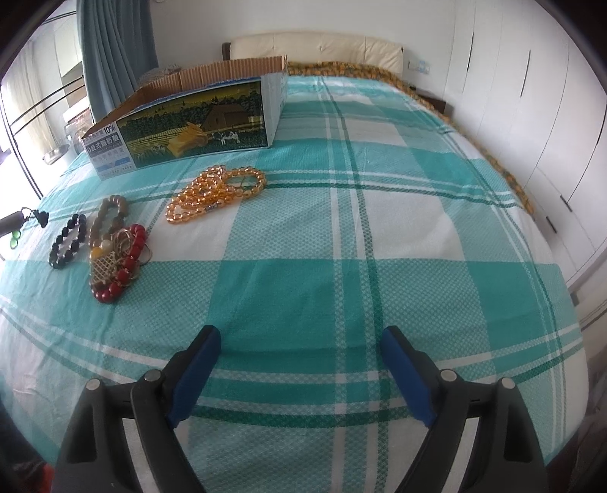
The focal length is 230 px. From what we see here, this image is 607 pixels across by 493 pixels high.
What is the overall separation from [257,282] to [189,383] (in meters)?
0.077

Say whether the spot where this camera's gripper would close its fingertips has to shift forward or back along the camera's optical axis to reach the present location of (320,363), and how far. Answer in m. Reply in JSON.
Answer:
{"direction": "back", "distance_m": 0.019}

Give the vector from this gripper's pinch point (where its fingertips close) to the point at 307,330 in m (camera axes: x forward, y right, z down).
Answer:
(-0.008, 0.004, 0.000)

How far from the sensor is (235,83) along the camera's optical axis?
0.171 m

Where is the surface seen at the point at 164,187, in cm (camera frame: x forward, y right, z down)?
(20.7, -14.2, -7.8)

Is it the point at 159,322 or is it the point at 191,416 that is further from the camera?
the point at 159,322

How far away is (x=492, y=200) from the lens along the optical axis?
18.7 cm

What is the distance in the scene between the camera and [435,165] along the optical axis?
0.221m

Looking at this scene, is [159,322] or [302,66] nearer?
[159,322]

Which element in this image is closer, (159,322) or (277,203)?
(159,322)

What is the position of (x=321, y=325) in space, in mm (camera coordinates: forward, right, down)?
(122, 12, 34)

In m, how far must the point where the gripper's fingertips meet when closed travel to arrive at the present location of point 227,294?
0.047

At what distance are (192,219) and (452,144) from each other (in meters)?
0.353

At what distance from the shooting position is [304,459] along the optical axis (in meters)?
0.081

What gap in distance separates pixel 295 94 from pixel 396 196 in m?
0.356

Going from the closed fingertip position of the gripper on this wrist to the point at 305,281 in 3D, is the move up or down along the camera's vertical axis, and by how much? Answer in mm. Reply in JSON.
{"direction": "up", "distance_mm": 25}

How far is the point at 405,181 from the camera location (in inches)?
7.82

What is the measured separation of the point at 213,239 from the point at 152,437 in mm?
139

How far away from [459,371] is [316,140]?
261mm

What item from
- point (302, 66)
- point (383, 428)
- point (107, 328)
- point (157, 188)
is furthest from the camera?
point (302, 66)

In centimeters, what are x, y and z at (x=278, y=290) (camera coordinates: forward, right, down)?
(13.6, -1.2, 1.6)

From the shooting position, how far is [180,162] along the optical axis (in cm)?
23.8

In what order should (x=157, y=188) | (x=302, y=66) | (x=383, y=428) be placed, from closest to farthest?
(x=383, y=428) < (x=157, y=188) < (x=302, y=66)

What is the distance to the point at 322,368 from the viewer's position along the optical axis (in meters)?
0.108

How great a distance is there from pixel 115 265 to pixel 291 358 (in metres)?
0.143

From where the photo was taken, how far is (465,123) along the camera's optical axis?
159.4 cm

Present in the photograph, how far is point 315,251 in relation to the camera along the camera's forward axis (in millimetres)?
151
